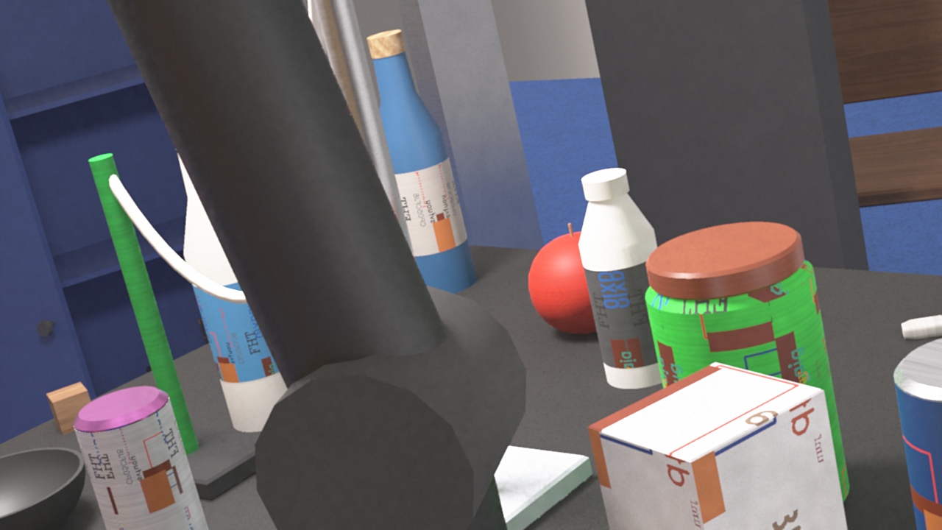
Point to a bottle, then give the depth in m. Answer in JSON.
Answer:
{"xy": [421, 171], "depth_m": 1.316}

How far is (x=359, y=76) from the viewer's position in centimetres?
84.1

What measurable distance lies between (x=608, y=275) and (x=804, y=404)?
0.391 m

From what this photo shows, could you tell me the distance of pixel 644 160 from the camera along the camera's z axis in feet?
8.939

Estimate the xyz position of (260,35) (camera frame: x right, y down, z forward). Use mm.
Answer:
(-82, -89, 600)

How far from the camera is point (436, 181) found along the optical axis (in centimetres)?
132.3

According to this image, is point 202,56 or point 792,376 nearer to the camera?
point 202,56

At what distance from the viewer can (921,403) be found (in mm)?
692

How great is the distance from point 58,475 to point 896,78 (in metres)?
2.423

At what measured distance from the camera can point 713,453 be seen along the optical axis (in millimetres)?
621

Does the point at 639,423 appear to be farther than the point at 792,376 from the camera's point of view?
No

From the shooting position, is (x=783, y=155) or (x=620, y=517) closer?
(x=620, y=517)

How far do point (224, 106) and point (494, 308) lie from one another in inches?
27.57

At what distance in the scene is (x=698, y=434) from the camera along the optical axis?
0.636 m

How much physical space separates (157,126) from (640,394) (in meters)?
2.148

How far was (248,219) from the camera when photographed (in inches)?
24.21

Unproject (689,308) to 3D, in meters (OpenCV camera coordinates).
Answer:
(0.112, 0.022, 0.783)

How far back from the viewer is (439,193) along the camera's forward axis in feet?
4.353
